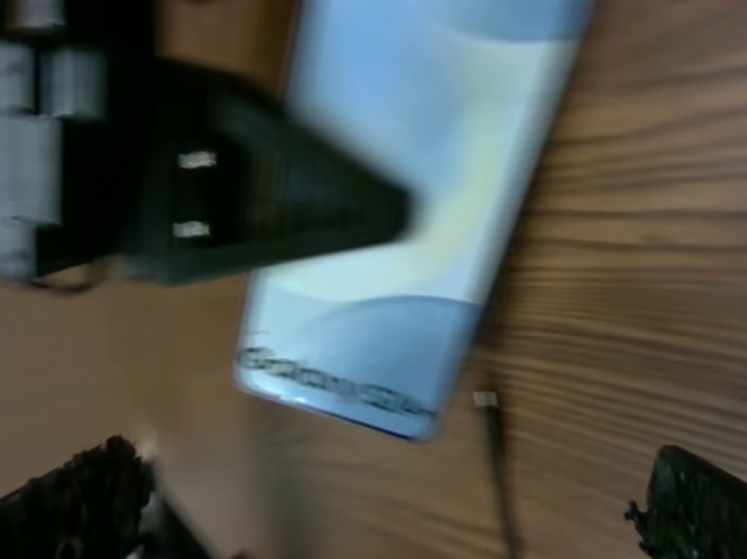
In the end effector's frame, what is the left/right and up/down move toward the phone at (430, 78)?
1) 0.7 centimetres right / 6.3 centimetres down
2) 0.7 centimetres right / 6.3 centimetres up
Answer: 2
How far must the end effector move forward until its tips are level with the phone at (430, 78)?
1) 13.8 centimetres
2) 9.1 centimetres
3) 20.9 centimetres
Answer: 2
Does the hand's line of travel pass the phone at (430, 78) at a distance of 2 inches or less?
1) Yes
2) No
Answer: 2
